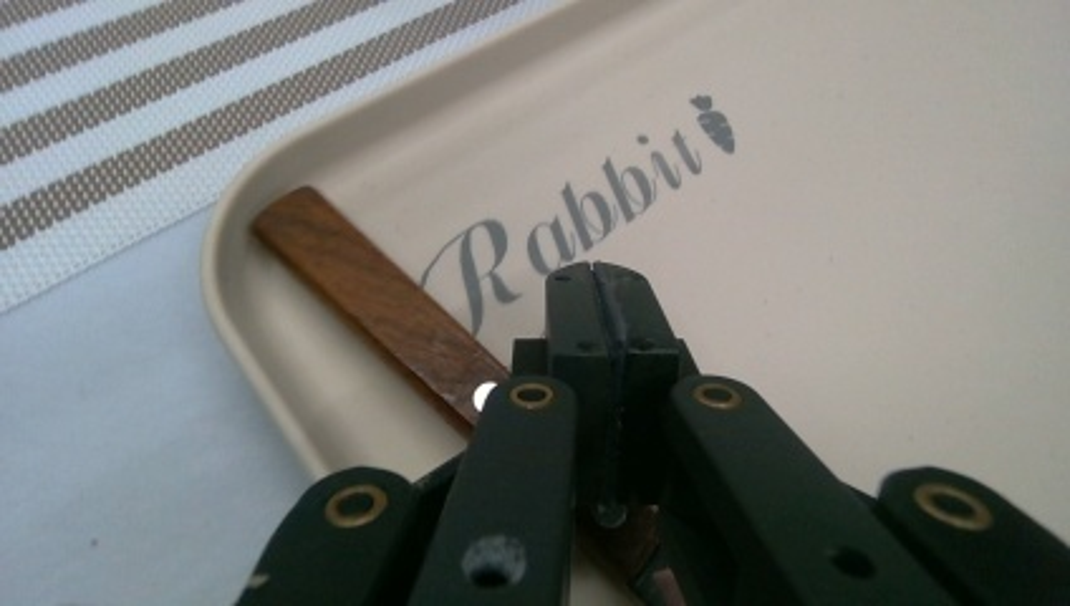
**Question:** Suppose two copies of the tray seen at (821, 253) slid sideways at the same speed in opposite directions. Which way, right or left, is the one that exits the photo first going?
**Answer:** right

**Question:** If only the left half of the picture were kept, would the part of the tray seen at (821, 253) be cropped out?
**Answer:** yes

